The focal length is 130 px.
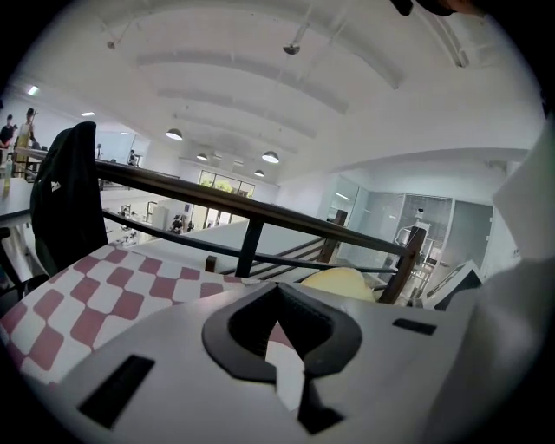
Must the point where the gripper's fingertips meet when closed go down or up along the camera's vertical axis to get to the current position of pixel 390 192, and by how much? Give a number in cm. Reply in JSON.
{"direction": "up", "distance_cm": 90.0}

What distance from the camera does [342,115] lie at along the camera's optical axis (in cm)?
247.5

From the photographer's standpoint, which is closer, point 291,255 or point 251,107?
point 291,255

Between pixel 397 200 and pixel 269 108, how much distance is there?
14.567 ft

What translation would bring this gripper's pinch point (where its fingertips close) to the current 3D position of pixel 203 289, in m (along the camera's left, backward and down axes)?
(0.220, -0.212, 0.143)

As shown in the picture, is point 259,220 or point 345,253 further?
point 345,253

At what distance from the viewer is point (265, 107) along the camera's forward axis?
3.038 m

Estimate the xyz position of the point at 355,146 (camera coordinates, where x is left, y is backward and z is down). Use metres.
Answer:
(-1.493, -2.092, -1.438)

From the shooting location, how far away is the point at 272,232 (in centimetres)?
202.0

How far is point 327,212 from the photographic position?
11.041 ft

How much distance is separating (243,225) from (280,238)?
62.2 cm

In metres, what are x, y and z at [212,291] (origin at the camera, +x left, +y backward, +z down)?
(0.184, -0.327, 0.204)

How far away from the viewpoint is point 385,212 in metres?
3.139

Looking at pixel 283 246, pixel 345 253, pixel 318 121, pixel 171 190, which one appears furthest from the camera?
pixel 345 253

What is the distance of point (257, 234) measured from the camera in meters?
0.502

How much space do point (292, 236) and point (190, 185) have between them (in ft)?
6.030

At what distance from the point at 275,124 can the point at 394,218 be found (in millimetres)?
4477

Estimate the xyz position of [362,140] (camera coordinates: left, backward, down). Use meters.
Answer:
(-1.553, -1.924, -1.484)

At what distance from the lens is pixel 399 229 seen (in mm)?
2678

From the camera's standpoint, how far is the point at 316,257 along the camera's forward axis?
228.3 centimetres

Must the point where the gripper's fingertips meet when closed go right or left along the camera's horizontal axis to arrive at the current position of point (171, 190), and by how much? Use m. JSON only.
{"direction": "left", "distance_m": 0.414}

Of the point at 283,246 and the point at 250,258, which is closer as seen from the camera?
the point at 250,258

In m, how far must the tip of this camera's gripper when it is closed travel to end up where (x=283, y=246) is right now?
1.991

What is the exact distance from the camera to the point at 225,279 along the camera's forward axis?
0.402m

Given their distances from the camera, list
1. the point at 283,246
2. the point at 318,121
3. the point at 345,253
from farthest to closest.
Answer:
the point at 345,253 → the point at 318,121 → the point at 283,246

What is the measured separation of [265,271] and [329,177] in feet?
9.005

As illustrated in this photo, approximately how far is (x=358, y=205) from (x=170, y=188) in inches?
173.55
